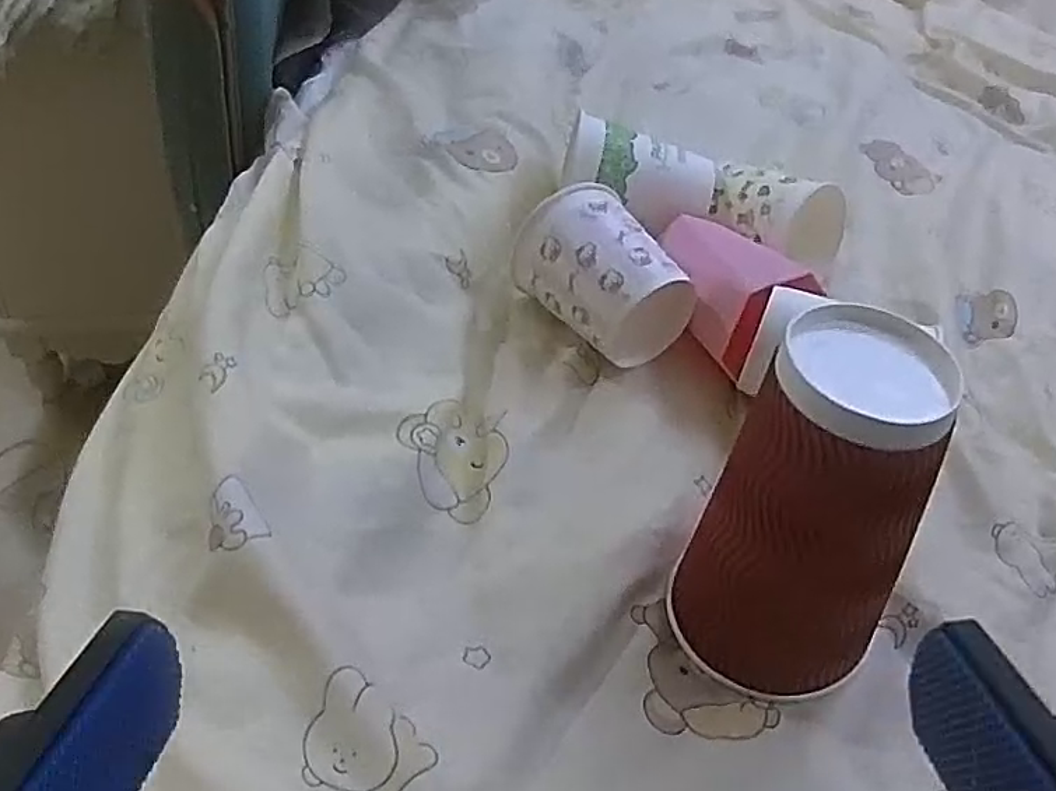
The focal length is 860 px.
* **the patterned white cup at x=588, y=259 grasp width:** 5.8 centimetres.
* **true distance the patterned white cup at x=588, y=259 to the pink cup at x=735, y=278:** 7.0 centimetres.
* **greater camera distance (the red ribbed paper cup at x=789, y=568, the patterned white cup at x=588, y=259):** The patterned white cup.
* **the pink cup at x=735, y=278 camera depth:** 39.6 centimetres.
